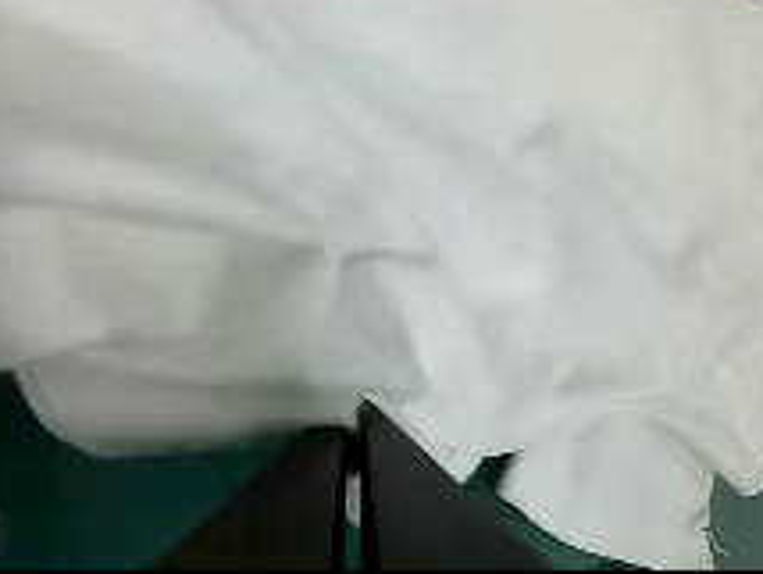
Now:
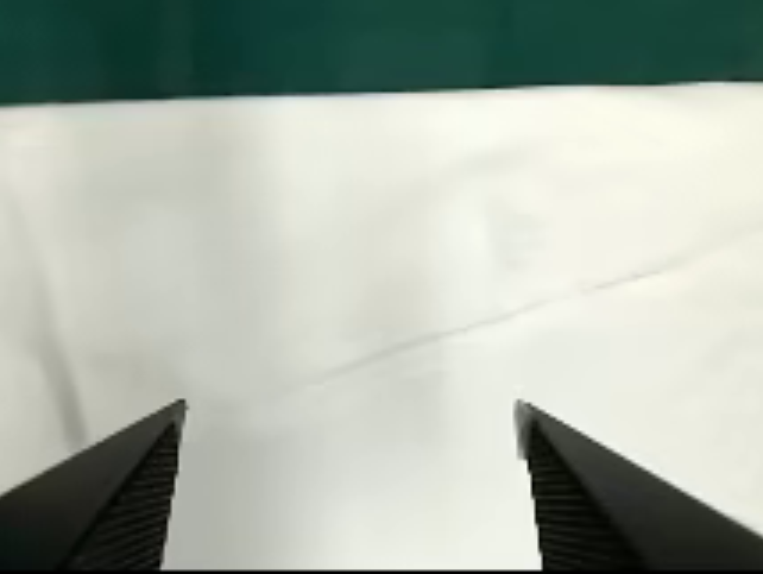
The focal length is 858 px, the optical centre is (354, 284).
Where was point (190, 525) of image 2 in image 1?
out of view
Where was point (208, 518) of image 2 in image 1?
out of view
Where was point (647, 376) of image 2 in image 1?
out of view
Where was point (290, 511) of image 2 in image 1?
out of view
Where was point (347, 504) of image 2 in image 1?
out of view
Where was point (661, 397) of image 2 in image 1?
out of view
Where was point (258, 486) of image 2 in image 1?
out of view
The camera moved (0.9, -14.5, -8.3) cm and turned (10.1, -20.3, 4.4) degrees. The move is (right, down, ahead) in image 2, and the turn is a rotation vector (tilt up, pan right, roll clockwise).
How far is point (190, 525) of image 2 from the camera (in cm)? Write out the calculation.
Same point in image 1: out of view, so can't triangulate
Estimated depth ≈ 28.1 cm
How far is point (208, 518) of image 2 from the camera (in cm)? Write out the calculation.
Same point in image 1: out of view, so can't triangulate
Estimated depth ≈ 28.3 cm
